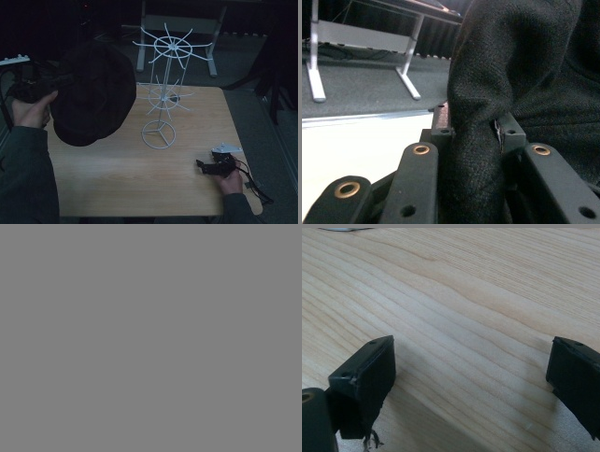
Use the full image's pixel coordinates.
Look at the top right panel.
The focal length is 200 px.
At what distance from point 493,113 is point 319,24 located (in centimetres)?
166.8

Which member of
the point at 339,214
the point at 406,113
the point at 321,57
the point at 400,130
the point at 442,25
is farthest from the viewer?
the point at 442,25

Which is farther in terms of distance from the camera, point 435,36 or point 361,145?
point 435,36

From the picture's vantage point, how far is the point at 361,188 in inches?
2.28

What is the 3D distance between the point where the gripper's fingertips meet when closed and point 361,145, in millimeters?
426

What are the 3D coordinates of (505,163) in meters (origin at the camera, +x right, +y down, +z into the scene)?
(0.021, 0.020, 0.079)

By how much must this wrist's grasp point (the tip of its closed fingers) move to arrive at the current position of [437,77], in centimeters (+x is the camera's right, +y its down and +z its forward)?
(-15.7, -39.0, 210.3)

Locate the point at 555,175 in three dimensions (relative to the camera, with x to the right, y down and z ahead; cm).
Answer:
(3.1, 1.9, 6.0)

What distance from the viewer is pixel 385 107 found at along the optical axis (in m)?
1.502

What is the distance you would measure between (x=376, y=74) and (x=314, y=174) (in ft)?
5.051

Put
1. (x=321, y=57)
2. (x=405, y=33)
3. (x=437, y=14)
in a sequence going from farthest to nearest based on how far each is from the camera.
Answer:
(x=405, y=33), (x=321, y=57), (x=437, y=14)

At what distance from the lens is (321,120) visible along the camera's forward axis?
1187mm

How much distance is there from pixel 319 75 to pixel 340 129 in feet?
4.182

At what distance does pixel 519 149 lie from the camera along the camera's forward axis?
3.05 inches

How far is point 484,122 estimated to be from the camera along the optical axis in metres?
0.083

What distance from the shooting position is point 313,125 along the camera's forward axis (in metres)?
1.146

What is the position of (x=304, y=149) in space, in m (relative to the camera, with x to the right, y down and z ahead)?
(-0.299, 0.077, 0.408)

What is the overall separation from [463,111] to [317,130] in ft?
1.588

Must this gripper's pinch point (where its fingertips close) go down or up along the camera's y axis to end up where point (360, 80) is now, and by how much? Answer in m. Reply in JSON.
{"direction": "up", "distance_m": 0.260}

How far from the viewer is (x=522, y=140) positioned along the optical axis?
7.7 centimetres

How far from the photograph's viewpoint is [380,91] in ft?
5.309

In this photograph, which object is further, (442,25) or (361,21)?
(442,25)

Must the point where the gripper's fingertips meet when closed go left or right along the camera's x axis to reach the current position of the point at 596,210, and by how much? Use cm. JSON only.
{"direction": "right", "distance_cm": 2.6}

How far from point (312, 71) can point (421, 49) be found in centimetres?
115.8

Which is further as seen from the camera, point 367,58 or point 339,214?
point 367,58

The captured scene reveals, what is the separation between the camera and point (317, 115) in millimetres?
1206

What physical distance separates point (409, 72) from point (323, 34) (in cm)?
81.7
